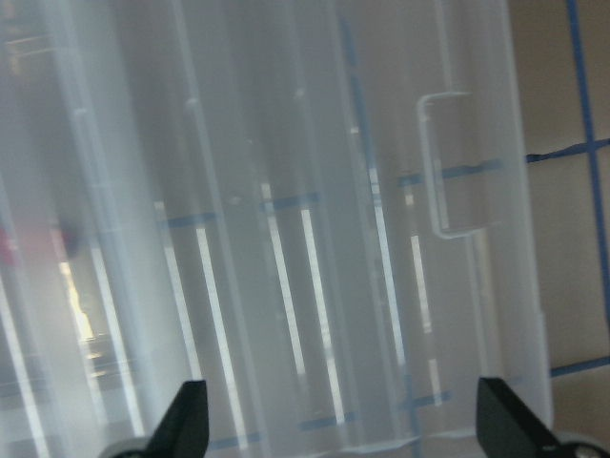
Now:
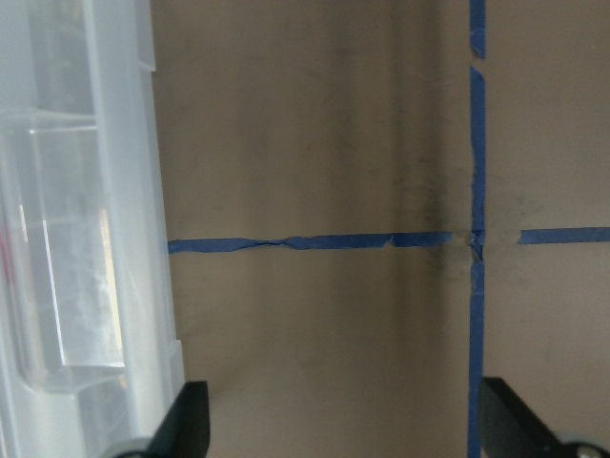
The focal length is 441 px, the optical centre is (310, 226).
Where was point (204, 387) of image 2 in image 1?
on the gripper
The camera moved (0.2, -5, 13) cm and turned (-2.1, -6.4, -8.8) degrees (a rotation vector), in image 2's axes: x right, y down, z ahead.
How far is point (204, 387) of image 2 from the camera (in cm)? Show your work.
In image 1: it moves with the camera, so can't triangulate
Depth ≈ 14.3 cm
